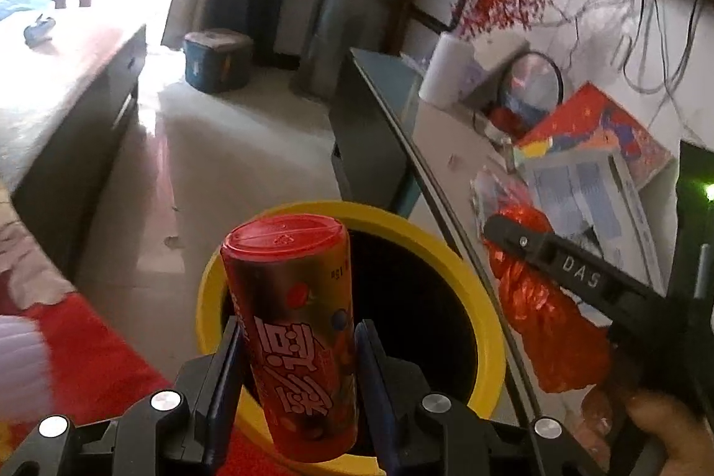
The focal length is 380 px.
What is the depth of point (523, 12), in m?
0.686
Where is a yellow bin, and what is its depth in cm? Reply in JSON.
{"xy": [484, 318], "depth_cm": 32.8}
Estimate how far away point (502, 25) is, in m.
0.754
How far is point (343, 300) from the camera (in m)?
0.098
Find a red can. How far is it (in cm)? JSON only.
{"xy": [299, 344], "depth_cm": 9.4}
